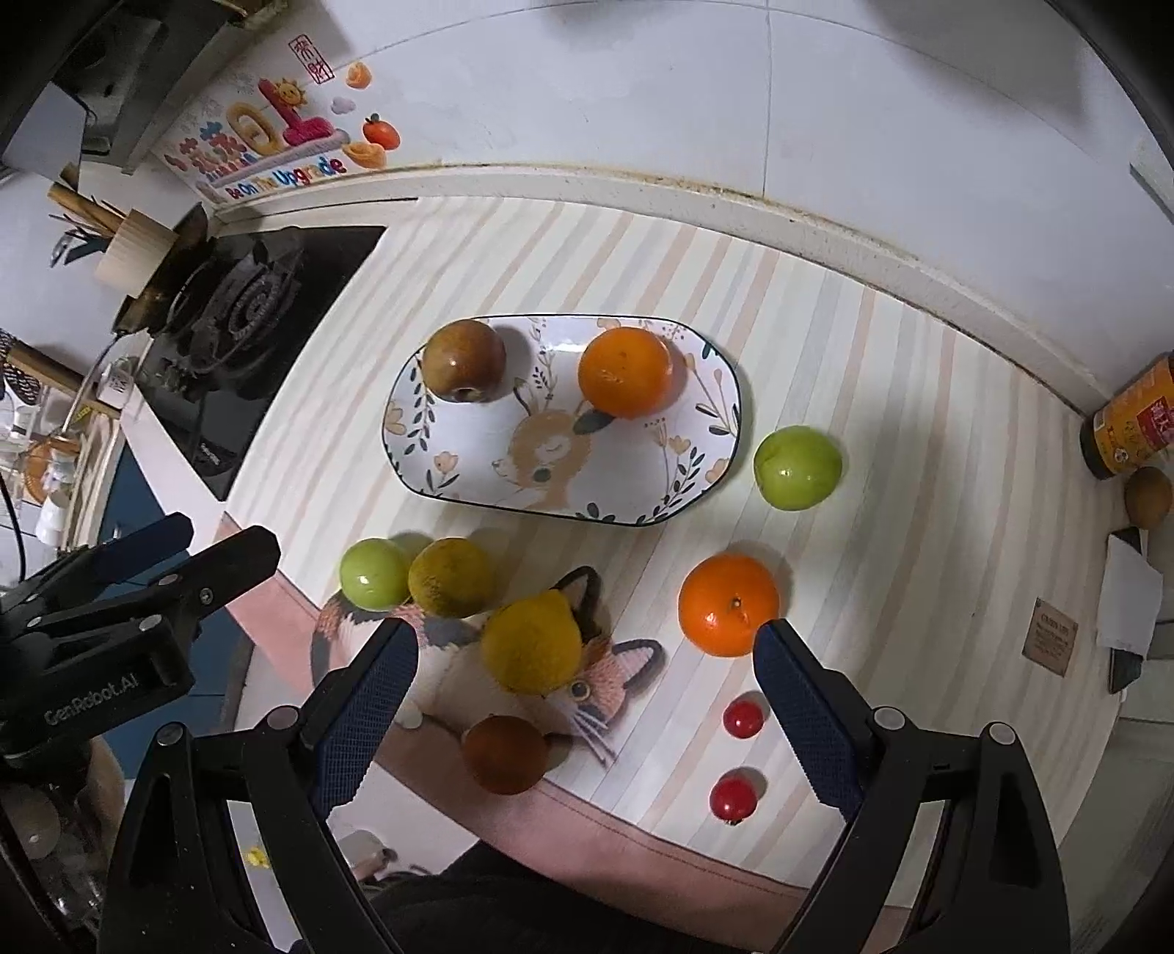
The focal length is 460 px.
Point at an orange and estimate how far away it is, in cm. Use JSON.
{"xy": [624, 371], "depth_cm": 28.1}
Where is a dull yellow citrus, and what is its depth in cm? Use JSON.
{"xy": [450, 577], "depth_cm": 27.3}
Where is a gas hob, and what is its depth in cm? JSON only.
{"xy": [243, 309], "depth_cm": 48.5}
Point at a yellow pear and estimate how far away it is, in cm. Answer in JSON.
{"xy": [533, 643], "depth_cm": 25.0}
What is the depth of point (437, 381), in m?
0.31
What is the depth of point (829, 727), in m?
0.07
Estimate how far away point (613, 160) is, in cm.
34.0
